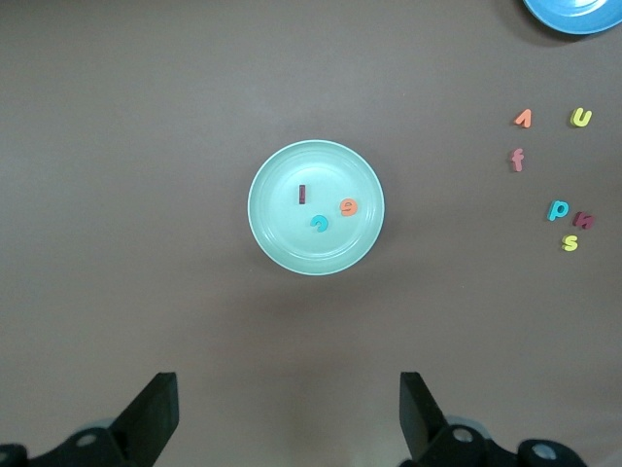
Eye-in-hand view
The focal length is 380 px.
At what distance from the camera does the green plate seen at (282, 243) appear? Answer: 0.570 m.
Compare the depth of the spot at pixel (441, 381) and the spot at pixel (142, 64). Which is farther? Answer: The spot at pixel (441, 381).
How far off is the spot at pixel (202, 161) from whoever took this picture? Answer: 0.555 m.
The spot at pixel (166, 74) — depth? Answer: 0.530 m.
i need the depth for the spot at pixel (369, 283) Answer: 0.595 m.
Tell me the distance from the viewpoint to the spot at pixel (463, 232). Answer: 0.581 m.
